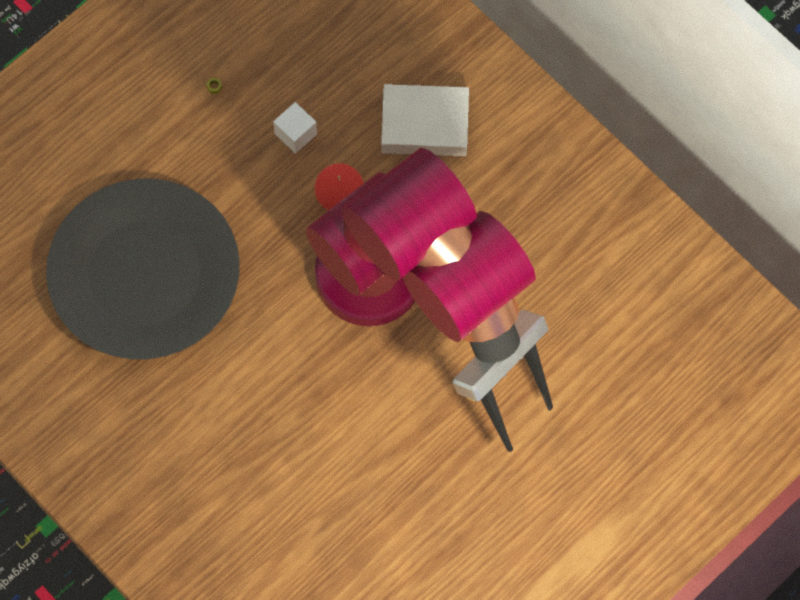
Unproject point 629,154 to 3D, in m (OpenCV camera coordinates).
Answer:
(0.314, -0.199, 3.460)

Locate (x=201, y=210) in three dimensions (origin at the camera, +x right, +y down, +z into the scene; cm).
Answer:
(-26.8, -12.1, 341.2)

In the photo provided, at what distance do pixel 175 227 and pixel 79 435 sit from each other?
12.38 inches

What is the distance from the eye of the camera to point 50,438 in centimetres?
332.1

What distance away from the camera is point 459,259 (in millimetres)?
3000

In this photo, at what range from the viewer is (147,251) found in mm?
3406

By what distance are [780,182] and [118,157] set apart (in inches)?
35.69

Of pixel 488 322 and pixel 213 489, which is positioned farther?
pixel 213 489

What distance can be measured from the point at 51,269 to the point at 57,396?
17.3 centimetres

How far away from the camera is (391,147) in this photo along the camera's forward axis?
3.439 m

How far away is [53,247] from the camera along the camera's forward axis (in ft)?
11.117

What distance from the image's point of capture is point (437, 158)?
2989mm

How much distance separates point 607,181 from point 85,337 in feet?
2.416

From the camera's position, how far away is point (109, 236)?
3.413 metres

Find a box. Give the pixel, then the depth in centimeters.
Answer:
(425, 119), 344.2 centimeters

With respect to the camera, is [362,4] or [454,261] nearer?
[454,261]

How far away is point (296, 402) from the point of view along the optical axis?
333.8cm

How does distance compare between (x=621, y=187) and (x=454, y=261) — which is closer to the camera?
(x=454, y=261)
